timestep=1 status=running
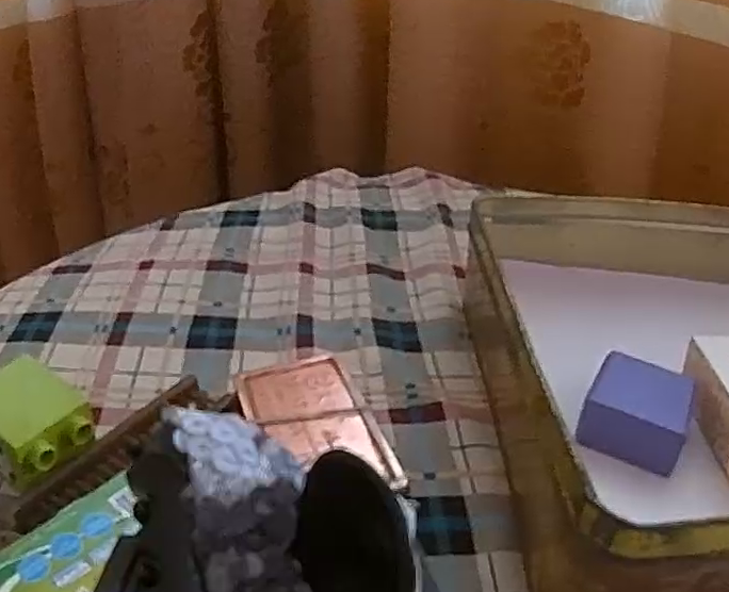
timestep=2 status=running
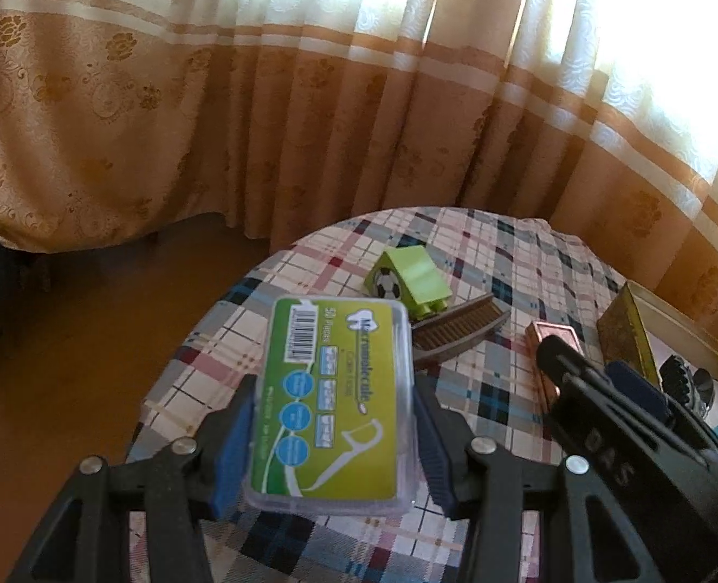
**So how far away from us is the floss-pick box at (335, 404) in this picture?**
approximately 98 mm

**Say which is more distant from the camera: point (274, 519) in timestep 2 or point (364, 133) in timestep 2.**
point (364, 133) in timestep 2

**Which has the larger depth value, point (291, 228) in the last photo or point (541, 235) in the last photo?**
point (291, 228) in the last photo

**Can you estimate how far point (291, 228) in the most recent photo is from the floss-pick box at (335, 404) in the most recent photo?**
approximately 857 mm

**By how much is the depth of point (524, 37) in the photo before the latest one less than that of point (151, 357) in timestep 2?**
278 mm

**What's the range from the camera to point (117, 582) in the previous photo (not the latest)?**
approximately 87 mm

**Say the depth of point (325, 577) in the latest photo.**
approximately 89 mm

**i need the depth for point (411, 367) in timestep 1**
approximately 270 mm

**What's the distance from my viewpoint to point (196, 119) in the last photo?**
approximately 837 mm

